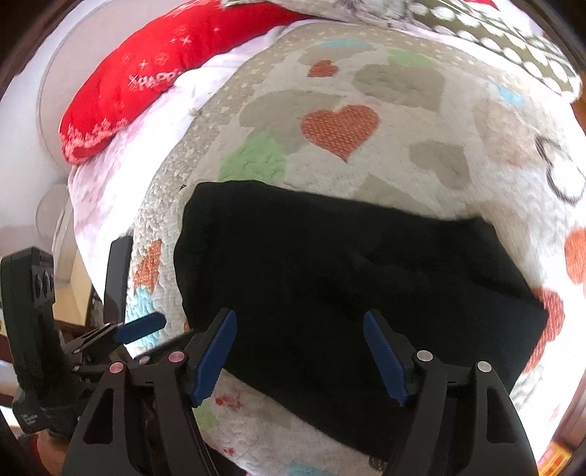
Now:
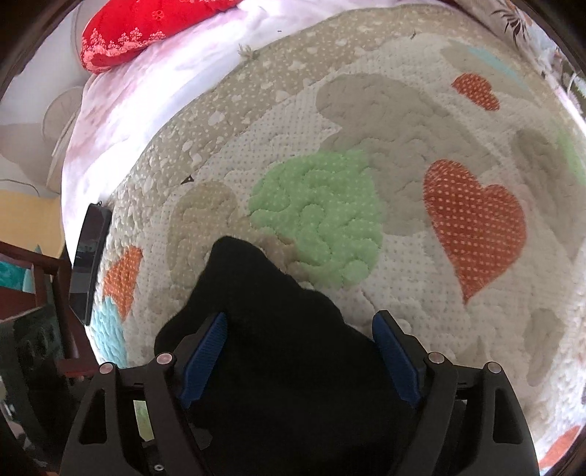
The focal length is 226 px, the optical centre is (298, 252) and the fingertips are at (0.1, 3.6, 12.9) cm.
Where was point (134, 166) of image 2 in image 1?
[143, 201]
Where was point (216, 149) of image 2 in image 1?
[195, 166]
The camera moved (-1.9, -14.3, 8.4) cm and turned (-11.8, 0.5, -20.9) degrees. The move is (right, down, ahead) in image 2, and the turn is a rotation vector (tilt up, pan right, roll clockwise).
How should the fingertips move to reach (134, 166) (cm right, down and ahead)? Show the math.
Same point in image 1: (143, 201)
Lens distortion: too large to triangulate
Estimated depth ≈ 20.5 cm
Right of the camera ≈ -19.8 cm
Down from the camera ≈ -10.4 cm
Offset = (right, down, depth) − fingertips = (-19.8, -10.4, 20.5) − (0.1, 3.6, 12.9) = (-19.9, -14.0, 7.6) cm
Is that point where the fingertips would close? no
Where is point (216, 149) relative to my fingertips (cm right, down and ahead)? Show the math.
Same point in image 1: (195, 166)
Lens distortion: too large to triangulate
Estimated depth ≈ 17.0 cm
Right of the camera ≈ -7.0 cm
Down from the camera ≈ -8.7 cm
Offset = (right, down, depth) − fingertips = (-7.0, -8.7, 17.0) − (0.1, 3.6, 12.9) = (-7.1, -12.3, 4.1) cm
Is that point where the fingertips would close? no
